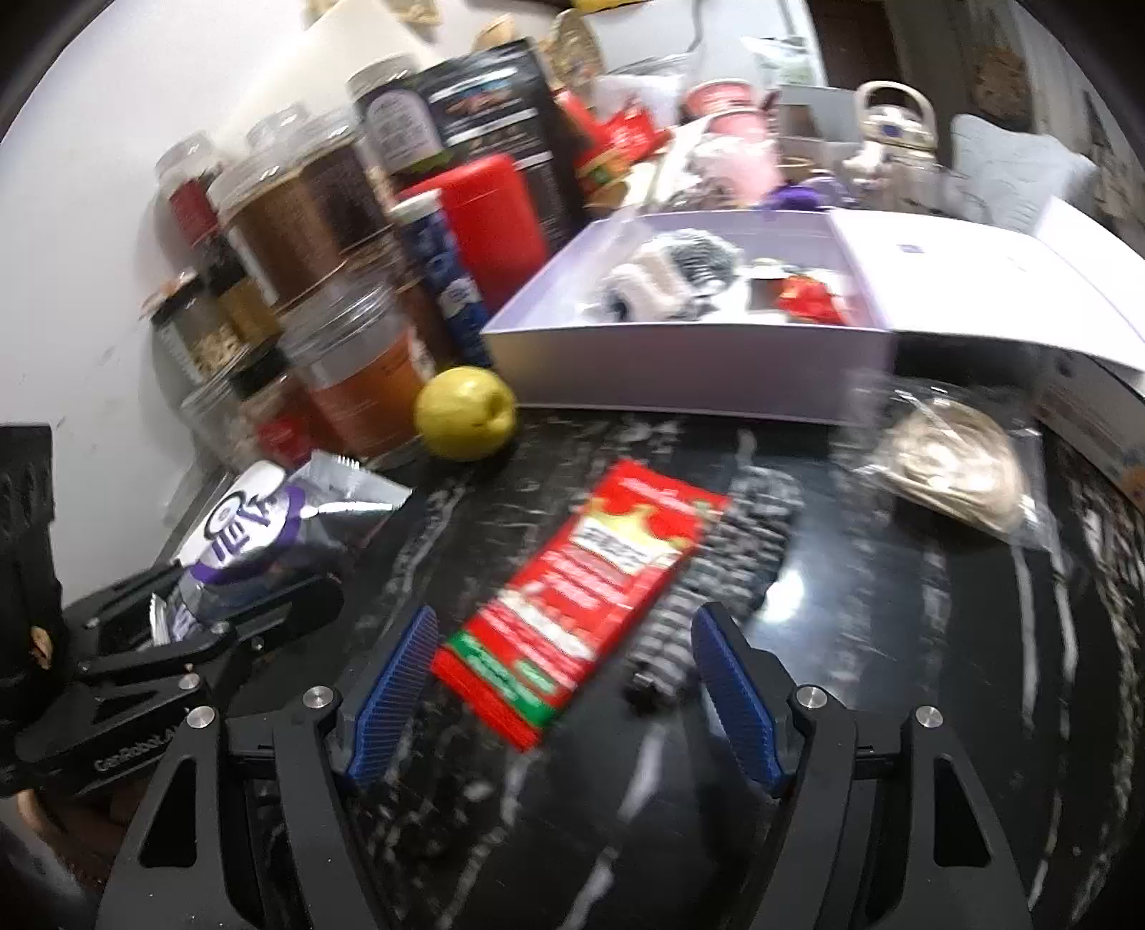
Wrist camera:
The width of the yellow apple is 2.3 inches.
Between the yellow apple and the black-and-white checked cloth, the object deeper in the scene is the yellow apple.
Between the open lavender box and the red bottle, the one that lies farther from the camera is the red bottle.
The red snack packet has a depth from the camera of 6.8 inches.
